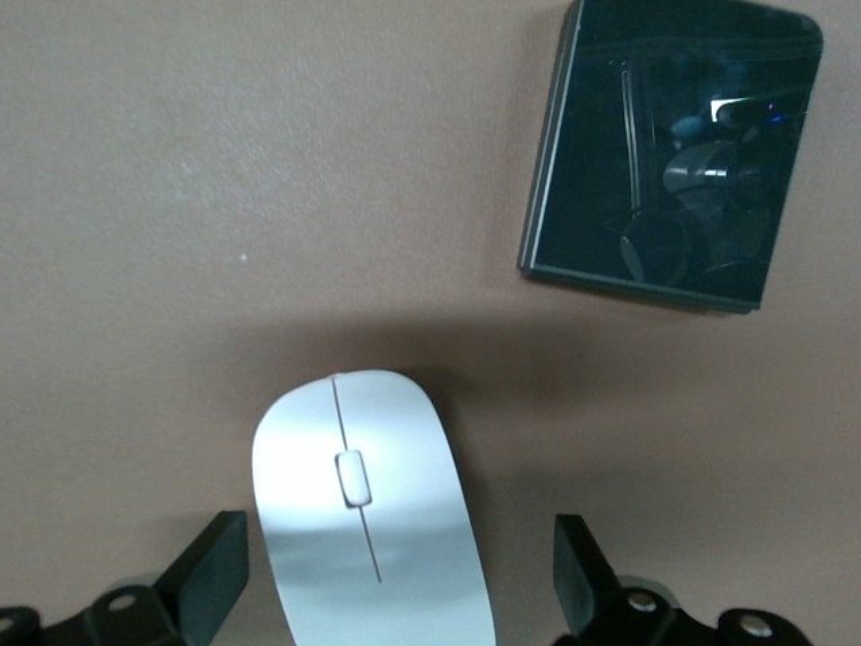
wrist cam up-down from the gripper axis to the white glossy oval mouse seen at (366, 509): 1.3 cm up
end effector lateral offset to the white glossy oval mouse seen at (366, 509): 0.9 cm left
distance from camera to the white glossy oval mouse seen at (366, 509): 14.6 cm
